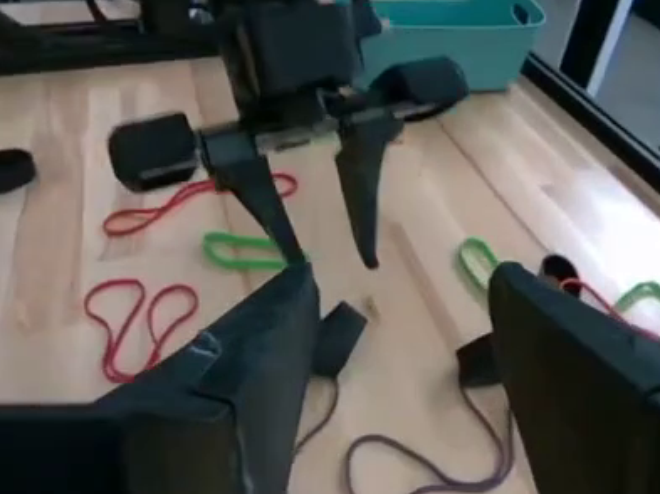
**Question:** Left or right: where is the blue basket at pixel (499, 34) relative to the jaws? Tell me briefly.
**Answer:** Right, as far as I can tell.

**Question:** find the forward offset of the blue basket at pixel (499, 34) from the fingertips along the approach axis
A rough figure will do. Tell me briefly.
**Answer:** Around 17 in to go.

